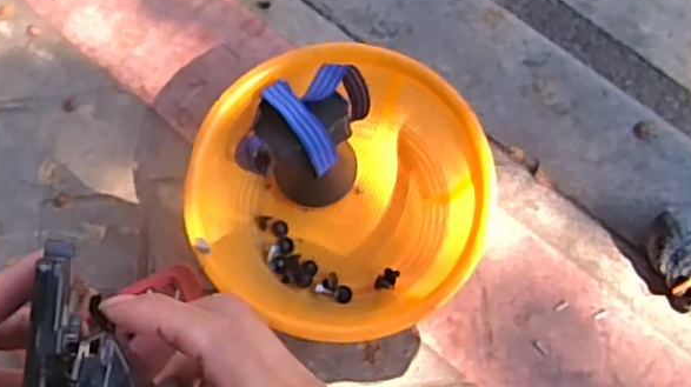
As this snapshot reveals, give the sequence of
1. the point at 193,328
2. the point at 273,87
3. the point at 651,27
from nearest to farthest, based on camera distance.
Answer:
the point at 193,328, the point at 273,87, the point at 651,27

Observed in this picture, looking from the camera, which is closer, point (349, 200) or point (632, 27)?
point (349, 200)

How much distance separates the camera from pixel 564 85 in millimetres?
791

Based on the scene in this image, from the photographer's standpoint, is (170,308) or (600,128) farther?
(600,128)

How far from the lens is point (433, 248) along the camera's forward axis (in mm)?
707

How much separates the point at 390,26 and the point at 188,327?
0.606m

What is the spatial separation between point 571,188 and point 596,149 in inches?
1.89

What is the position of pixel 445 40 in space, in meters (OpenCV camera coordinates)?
(0.110, -0.168, 0.814)

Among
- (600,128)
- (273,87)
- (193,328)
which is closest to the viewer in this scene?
(193,328)

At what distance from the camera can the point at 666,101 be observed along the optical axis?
0.887 meters

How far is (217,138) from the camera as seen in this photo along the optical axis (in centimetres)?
66.8

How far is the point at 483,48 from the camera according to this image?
0.810m

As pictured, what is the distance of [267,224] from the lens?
2.360ft

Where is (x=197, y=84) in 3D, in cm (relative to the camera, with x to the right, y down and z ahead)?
(-15.8, -11.6, 78.3)

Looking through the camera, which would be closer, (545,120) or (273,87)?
(273,87)

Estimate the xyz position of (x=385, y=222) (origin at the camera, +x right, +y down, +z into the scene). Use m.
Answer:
(0.039, 0.029, 0.722)

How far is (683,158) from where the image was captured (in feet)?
2.522

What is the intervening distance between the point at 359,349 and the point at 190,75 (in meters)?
0.339

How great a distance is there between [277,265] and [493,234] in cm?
21.6

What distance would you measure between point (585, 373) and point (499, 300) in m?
0.101

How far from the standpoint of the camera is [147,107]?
2.551ft

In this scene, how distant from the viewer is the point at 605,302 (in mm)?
715

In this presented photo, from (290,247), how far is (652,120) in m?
0.400
